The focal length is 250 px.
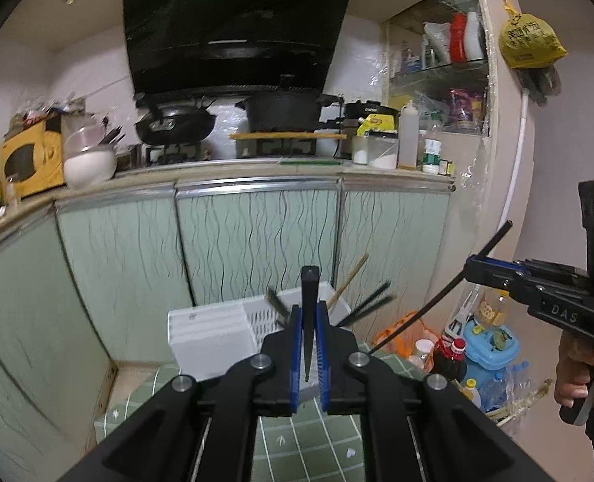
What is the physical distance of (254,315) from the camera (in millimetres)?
352

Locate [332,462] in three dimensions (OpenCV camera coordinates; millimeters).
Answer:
(49, 321, 257)

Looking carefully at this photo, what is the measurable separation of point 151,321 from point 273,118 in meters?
0.81

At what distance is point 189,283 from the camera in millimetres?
704

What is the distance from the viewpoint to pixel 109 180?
0.57 metres

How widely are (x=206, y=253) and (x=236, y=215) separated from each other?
0.14 metres

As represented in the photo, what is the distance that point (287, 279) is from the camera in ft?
2.52

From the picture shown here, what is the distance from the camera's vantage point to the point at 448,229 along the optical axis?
0.81 m

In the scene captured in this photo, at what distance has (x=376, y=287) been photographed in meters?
0.84

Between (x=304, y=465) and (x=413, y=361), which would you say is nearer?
(x=304, y=465)

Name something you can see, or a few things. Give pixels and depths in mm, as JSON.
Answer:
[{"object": "green grid-patterned tablecloth", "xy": [305, 442], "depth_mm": 292}, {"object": "black chopstick", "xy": [308, 307], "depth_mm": 113}]

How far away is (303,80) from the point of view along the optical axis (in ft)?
3.19

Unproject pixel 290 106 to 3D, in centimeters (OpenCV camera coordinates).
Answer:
(-2.7, -46.5, 78.1)

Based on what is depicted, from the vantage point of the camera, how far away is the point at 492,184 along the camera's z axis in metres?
0.60

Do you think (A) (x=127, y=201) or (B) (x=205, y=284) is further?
(B) (x=205, y=284)

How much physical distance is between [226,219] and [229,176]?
0.12m

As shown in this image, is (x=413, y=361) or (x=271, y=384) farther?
(x=413, y=361)

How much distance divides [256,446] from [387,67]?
1.56m
